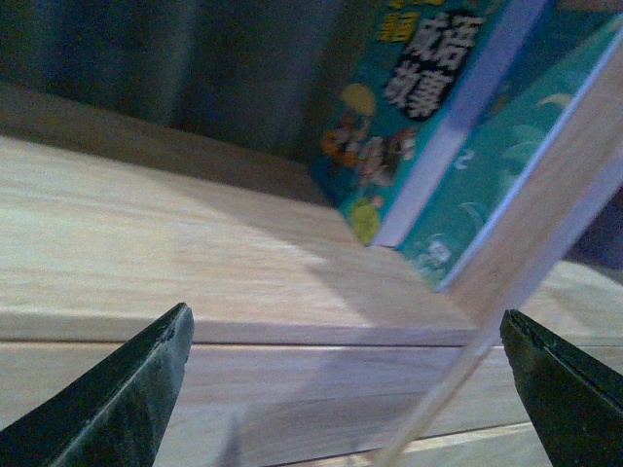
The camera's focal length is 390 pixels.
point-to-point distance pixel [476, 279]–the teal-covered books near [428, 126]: 12.6 centimetres.
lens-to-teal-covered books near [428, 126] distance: 30.5 centimetres.
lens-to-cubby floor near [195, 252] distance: 24.2 centimetres.
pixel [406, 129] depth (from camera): 32.8 centimetres.
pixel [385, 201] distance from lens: 33.4 centimetres.
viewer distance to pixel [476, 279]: 30.4 centimetres.
